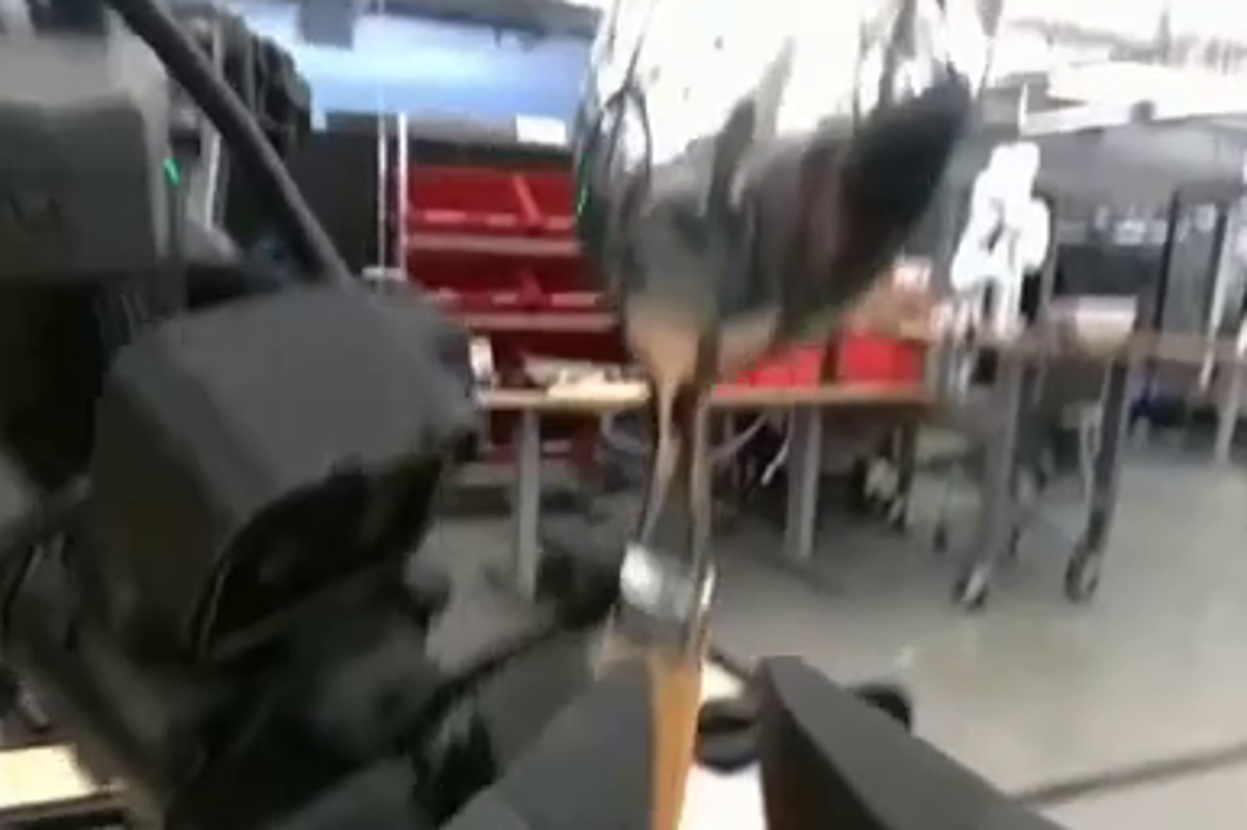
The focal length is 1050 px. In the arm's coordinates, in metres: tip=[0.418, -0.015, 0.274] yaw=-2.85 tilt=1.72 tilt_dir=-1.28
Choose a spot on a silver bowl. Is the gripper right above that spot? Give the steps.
Silver bowl: pixel (764, 127)
Going straight down, the gripper lands at: (697, 699)
Error right in the picture: about 0.004 m
Error up in the picture: about -0.007 m (as if seen from straight overhead; perspective puts the point's pixel above the landing spot)
Picture right, in the arm's axes = (cos(yaw), sin(yaw)) = (cos(-2.85), sin(-2.85)) = (-0.958, -0.287)
Picture up, in the arm's axes = (-sin(yaw), cos(yaw)) = (0.287, -0.958)
Move = error right * picture right + error up * picture up = 0.004 * (-0.958, -0.287) + (-0.007) * (0.287, -0.958) = (-0.006, 0.006) m
Target = tip + move = (0.418, -0.015) + (-0.006, 0.006) = (0.412, -0.009) m
Distance to move = sqrt((-0.006)^2 + 0.006^2) = 0.008 m
Lined up (within 0.02 m)? 0.008 < 0.02, so yes
